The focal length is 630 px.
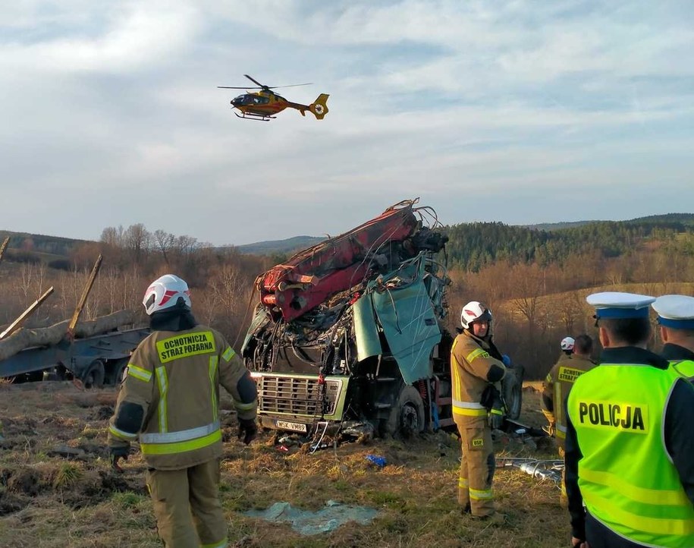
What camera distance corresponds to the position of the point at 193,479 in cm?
391

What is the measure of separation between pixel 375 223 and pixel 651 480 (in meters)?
8.38

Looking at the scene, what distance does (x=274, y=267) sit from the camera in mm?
9789

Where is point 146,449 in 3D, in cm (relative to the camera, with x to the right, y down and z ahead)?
(-119, 104, 376)

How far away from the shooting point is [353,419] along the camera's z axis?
345 inches

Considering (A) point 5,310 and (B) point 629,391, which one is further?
(A) point 5,310

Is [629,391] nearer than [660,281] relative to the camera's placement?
Yes

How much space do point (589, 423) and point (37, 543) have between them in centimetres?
416

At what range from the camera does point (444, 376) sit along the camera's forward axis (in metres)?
10.1

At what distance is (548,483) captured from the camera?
647 cm

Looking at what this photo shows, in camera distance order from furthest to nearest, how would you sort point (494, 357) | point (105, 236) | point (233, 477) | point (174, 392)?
point (105, 236) → point (233, 477) → point (494, 357) → point (174, 392)

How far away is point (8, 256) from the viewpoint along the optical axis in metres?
56.1

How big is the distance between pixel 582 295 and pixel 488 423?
49998 mm

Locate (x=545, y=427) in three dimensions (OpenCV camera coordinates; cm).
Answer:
(356, 275, 1135)

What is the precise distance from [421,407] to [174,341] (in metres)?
6.04

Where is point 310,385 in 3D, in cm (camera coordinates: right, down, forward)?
(-50, 154, 873)

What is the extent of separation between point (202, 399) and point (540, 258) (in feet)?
205

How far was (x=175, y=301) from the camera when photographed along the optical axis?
392 cm

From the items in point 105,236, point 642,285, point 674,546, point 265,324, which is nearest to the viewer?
point 674,546

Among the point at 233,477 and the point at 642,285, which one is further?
the point at 642,285

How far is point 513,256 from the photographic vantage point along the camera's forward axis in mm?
64750

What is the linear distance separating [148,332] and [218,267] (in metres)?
38.3

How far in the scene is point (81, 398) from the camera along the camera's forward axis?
12.0 m
